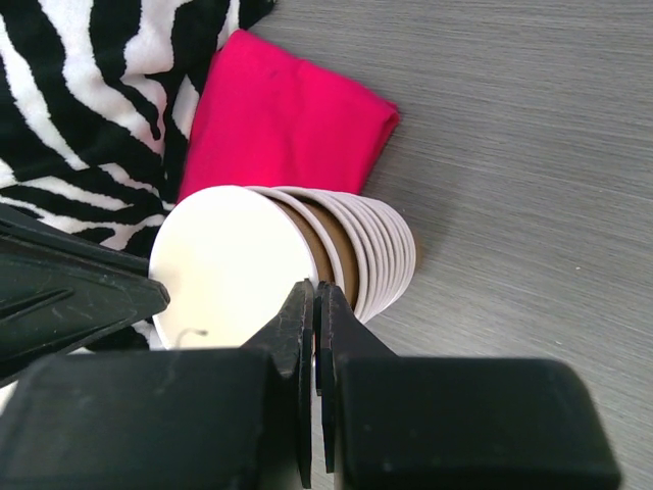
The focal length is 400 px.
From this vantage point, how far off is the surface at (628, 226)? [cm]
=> 31.2
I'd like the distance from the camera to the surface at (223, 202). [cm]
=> 16.4
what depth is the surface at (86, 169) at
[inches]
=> 15.7
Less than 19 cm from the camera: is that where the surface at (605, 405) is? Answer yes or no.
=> no
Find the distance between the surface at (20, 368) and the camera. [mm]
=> 159
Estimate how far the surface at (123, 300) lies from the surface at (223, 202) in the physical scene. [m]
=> 0.061
